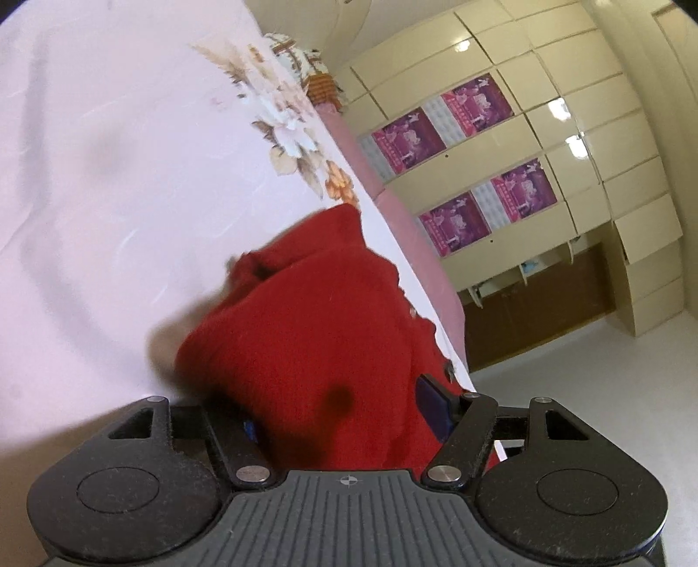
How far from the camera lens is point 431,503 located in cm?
5.7

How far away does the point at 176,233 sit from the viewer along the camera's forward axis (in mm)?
135

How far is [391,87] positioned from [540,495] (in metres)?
2.59

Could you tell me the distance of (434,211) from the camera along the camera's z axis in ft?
7.96

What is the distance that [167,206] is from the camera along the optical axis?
0.13 m

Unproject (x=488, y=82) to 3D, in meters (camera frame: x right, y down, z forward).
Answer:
(1.018, -1.609, 1.829)

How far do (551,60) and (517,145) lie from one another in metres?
0.81

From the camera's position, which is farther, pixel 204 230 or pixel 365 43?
pixel 365 43

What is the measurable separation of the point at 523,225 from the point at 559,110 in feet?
3.26

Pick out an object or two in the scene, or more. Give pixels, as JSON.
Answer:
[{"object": "red sweater", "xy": [306, 313]}]

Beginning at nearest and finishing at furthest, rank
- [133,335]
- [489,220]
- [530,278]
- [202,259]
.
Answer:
[133,335], [202,259], [489,220], [530,278]

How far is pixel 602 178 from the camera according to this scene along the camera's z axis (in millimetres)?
1872

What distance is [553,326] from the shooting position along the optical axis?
3.04 meters

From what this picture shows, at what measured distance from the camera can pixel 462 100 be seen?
1958 mm

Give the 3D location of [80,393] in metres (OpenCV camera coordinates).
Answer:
(-0.082, 0.027, 0.074)

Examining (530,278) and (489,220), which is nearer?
(489,220)

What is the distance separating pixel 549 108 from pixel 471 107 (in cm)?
61.8

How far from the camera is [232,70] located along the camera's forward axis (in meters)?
0.24
